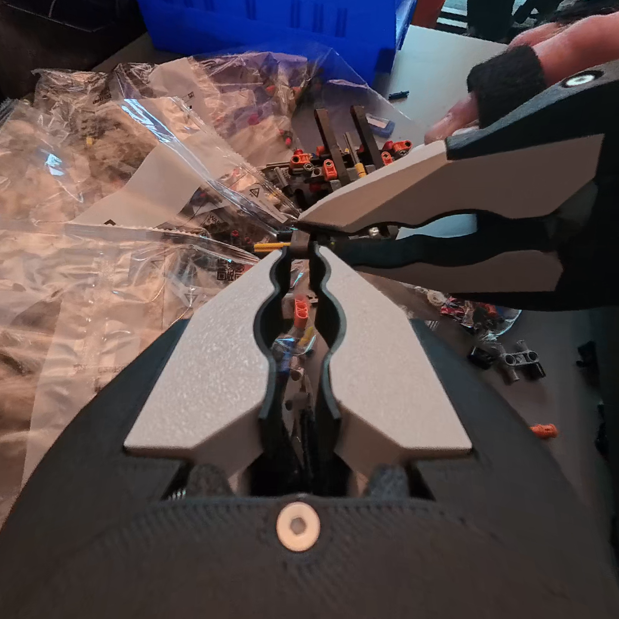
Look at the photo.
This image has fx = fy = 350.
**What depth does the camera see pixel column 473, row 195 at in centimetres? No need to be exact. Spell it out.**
twelve centimetres

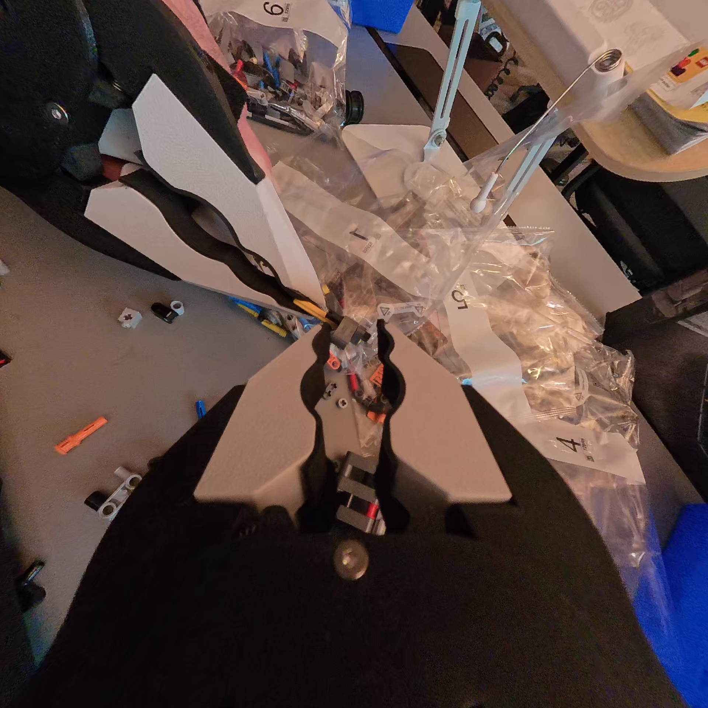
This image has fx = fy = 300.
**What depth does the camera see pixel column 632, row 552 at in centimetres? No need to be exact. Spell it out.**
twenty-two centimetres

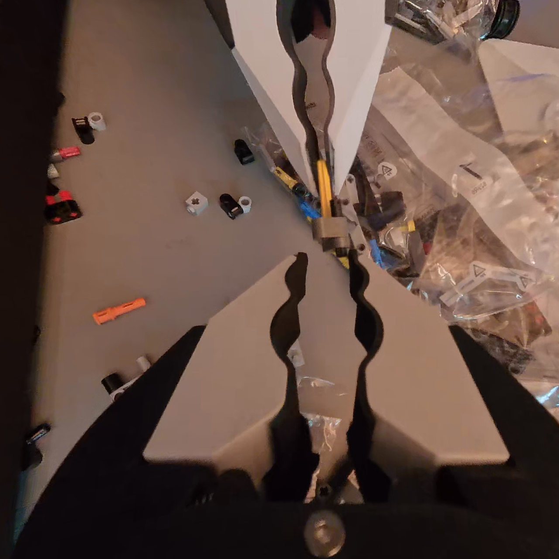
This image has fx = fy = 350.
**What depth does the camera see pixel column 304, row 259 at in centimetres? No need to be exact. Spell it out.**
fourteen centimetres

